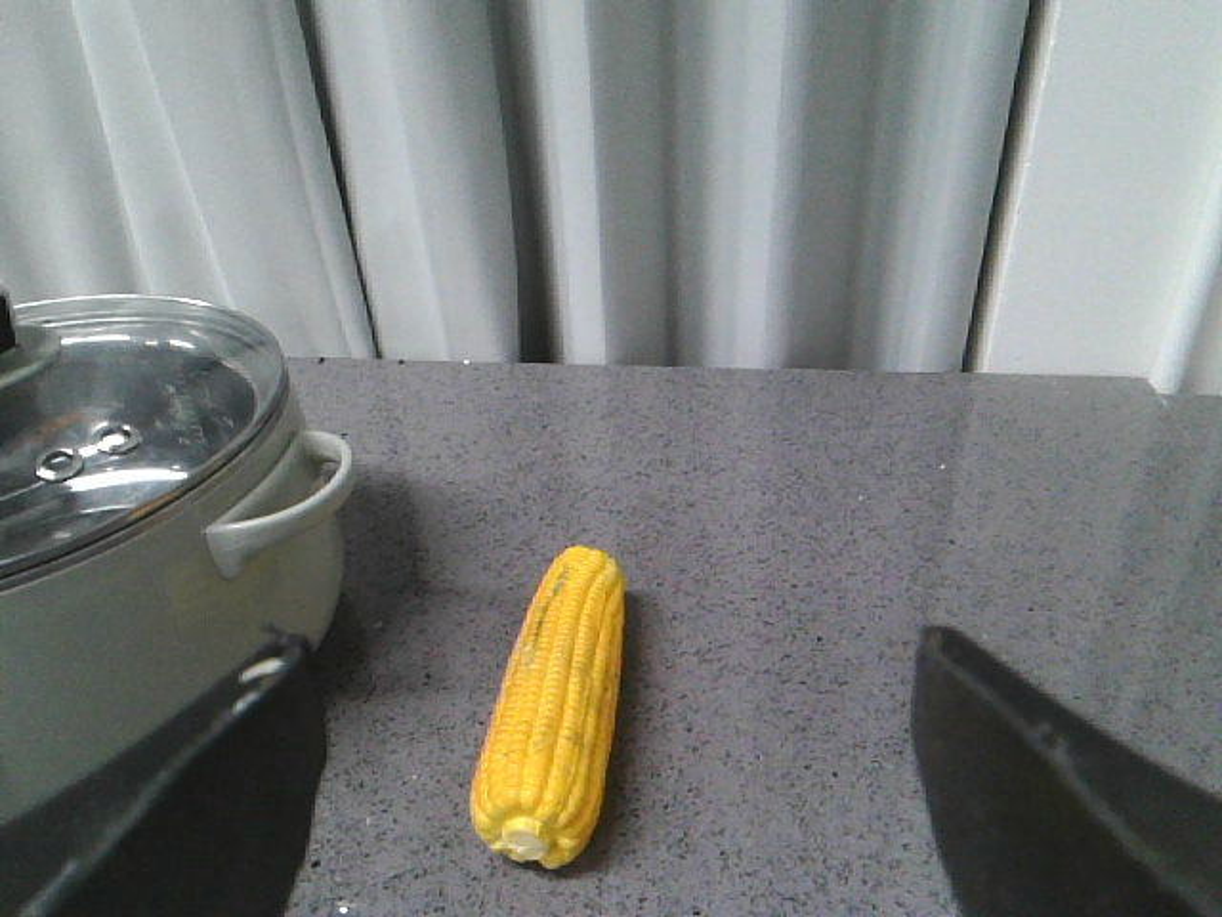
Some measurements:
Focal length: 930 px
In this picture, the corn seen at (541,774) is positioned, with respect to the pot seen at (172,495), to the right.
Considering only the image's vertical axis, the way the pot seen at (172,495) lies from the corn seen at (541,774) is up.
